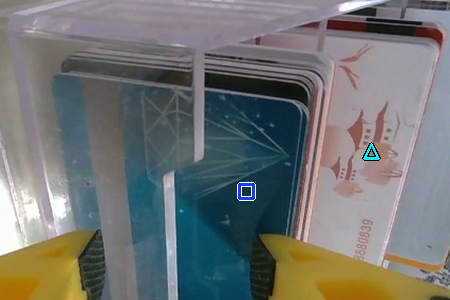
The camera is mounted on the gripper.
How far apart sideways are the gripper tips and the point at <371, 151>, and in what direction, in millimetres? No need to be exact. 48 mm to the right to line up with the point at <371, 151>.
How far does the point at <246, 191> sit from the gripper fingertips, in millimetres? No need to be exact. That's about 22 mm.
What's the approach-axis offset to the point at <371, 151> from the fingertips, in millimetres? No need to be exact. 19 mm.
